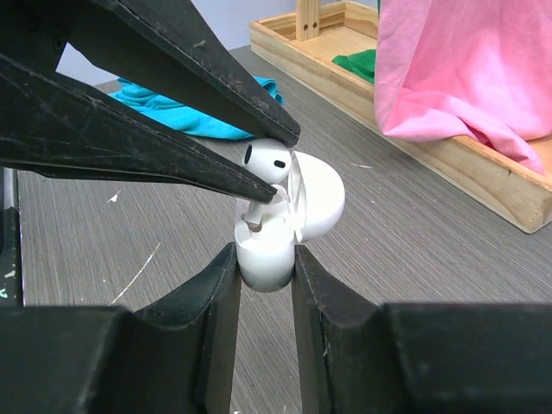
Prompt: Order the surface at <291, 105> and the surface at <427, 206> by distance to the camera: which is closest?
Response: Comparing the surface at <291, 105> with the surface at <427, 206>, the nearer to the camera is the surface at <427, 206>.

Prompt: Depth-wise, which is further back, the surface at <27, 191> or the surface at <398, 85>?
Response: Between the surface at <27, 191> and the surface at <398, 85>, the one lying at greater depth is the surface at <27, 191>.

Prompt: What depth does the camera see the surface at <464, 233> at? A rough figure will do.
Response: As far as I can tell, the surface at <464, 233> is 0.33 m from the camera.

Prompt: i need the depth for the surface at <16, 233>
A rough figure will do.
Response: The range from the camera to the surface at <16, 233> is 0.35 m.

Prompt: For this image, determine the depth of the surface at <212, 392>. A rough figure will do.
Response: From where the picture was taken, the surface at <212, 392> is about 0.08 m away.

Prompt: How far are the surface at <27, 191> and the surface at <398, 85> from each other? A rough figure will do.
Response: The estimated distance from the surface at <398, 85> to the surface at <27, 191> is 0.43 m.

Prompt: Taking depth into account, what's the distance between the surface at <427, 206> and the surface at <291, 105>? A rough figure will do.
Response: Measured in 3D, the distance from the surface at <427, 206> to the surface at <291, 105> is 0.26 m.

